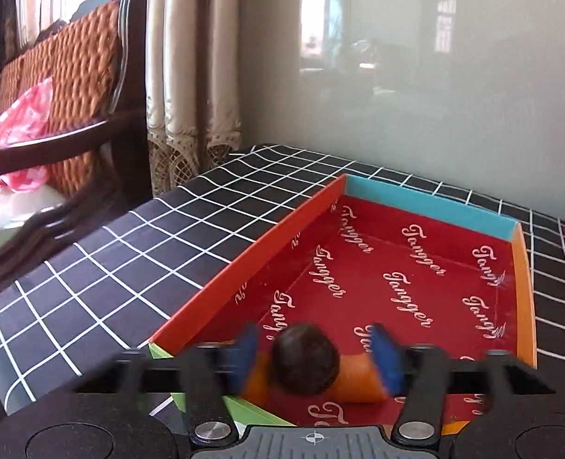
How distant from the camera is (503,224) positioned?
248 mm

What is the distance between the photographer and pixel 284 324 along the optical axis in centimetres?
22.6

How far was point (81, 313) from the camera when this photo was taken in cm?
23.1

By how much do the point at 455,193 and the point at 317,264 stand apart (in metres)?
0.26

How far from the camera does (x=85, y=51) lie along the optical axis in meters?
0.66

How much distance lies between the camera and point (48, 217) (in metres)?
0.58

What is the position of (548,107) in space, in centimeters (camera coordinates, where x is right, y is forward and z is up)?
(36.1, 35.3, 17.7)

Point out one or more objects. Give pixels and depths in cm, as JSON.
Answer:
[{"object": "red box", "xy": [241, 258], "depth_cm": 19.6}, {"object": "dark round fruit", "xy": [305, 365], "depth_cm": 13.5}]

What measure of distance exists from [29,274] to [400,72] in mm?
543

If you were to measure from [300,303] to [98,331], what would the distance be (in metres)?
0.15

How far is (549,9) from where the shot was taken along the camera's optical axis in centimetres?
29.1

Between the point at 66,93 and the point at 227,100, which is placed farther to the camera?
the point at 66,93

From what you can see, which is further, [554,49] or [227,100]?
[227,100]

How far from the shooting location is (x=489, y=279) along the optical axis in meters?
0.27

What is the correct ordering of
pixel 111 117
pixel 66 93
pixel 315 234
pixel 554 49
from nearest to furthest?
1. pixel 315 234
2. pixel 554 49
3. pixel 111 117
4. pixel 66 93

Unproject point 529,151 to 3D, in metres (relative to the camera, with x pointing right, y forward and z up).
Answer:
(0.346, 0.393, 0.117)

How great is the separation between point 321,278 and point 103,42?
28.27 inches

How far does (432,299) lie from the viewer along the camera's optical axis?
0.24m
